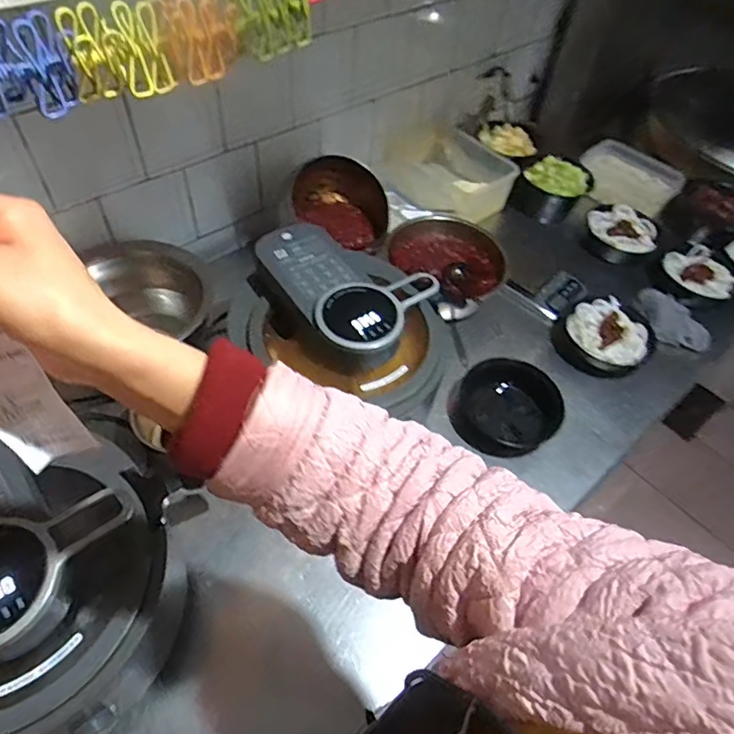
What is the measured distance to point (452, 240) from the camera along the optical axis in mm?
1119

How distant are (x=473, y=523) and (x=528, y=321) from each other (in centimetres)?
84.3

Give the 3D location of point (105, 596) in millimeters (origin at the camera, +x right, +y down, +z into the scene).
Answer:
(-279, 245, 560)

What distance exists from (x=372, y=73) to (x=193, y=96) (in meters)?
0.426

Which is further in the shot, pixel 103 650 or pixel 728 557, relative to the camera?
pixel 728 557

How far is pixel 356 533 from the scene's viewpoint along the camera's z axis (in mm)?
335

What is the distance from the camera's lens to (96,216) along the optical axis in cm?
87.2

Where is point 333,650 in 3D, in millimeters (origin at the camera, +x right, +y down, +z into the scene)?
(-43, 369, 684)

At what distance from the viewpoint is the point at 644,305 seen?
116.4 centimetres

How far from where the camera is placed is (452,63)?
4.168 ft

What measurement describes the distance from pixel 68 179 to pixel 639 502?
1975mm

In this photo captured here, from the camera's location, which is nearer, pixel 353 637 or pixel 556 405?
pixel 353 637

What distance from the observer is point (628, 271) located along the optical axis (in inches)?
48.49

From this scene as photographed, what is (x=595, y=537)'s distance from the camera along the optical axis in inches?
10.99

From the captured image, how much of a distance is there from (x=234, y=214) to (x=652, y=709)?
1.069m

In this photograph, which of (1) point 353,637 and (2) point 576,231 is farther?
(2) point 576,231

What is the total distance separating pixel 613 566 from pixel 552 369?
0.787 meters

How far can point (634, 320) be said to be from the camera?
1034 millimetres

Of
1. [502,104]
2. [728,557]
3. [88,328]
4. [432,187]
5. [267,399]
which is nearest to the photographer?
[88,328]

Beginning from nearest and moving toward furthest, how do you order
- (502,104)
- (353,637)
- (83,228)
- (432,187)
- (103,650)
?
(103,650) < (353,637) < (83,228) < (432,187) < (502,104)

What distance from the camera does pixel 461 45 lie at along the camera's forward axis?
1.252 m

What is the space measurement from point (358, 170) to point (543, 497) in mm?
824

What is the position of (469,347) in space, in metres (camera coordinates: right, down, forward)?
(0.202, -0.039, 1.039)
